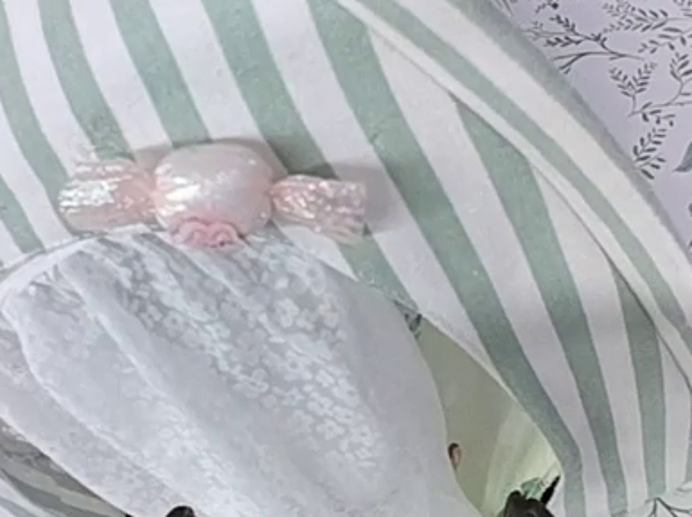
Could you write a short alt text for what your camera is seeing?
Striped fabric item with sheer floral material and a pink ornament
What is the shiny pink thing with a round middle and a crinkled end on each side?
It's a decoration shaped like a wrapped candy.
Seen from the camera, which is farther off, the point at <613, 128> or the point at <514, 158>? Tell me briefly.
The farther one is the point at <613, 128>.
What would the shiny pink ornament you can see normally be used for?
Decoration
